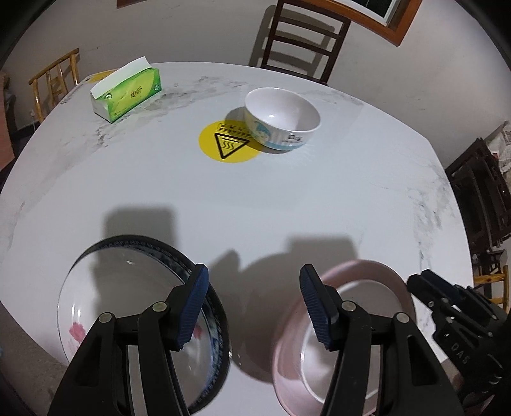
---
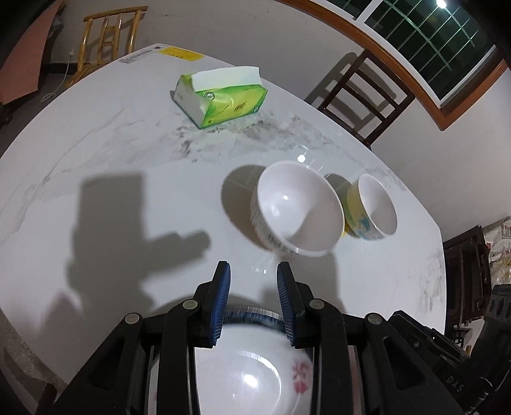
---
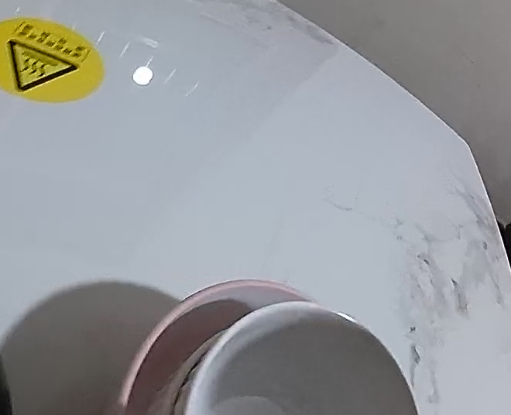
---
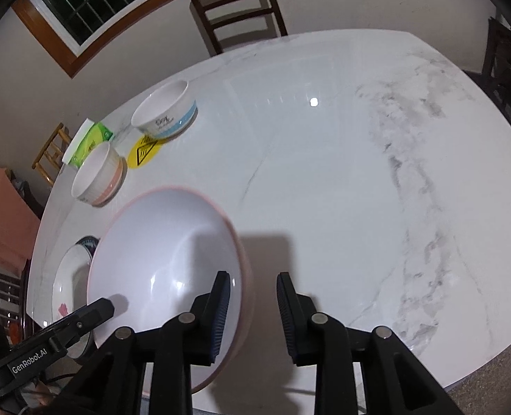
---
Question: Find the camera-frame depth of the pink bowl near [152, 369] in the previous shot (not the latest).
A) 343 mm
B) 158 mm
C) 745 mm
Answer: B)

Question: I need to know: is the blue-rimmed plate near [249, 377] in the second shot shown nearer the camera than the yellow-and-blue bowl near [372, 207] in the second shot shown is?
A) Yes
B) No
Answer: A)

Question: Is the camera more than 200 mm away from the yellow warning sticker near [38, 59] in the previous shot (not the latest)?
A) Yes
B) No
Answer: A)

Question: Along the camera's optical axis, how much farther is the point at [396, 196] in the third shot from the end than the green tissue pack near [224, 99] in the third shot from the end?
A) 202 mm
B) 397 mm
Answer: A)

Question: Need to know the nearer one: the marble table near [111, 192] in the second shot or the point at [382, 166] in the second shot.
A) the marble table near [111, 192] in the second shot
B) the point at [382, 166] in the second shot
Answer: A)

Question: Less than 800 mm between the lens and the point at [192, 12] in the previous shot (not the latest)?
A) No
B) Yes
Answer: B)

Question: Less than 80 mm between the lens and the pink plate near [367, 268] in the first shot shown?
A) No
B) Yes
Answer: A)

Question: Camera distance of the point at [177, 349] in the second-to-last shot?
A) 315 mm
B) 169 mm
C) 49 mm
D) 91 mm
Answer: B)

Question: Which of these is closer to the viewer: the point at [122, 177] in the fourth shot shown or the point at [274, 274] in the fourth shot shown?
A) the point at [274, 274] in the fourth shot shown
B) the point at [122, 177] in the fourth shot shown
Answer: A)

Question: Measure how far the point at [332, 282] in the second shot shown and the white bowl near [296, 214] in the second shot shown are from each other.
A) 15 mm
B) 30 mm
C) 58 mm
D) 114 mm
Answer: D)

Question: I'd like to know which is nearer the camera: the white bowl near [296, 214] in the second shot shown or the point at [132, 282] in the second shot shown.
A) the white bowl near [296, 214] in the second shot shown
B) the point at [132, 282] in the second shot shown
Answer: B)

